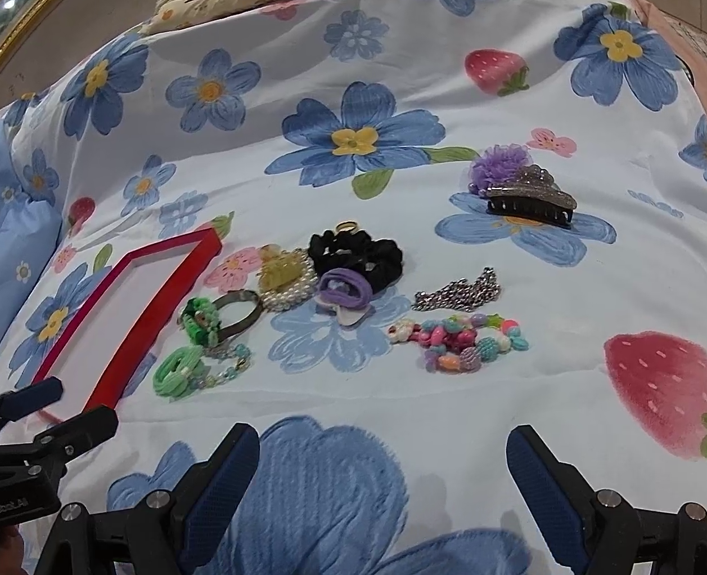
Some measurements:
Tell me if point (545, 337) is beyond 100 mm from the camera. Answer yes or no.
Answer: yes
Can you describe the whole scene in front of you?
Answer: I see a white fabric sheet printed with blue flowers, strawberries and small pink blossoms. Small accessories are spread across it, including scrunchies, beaded pieces, a chain and a claw clip, with a red-edged tray or box lid on the left. Dark gripper parts show along the bottom of the view.
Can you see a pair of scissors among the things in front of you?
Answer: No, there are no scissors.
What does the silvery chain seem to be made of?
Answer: It seems to be made of metal links.
Tell me how far into the scene point (320, 299) sits, measured from the camera. Use mm.
Answer: 281 mm
Could you check which is nearer to the camera, point (111, 181) or the purple pompom at (498, 164)?
Answer: the purple pompom at (498, 164)
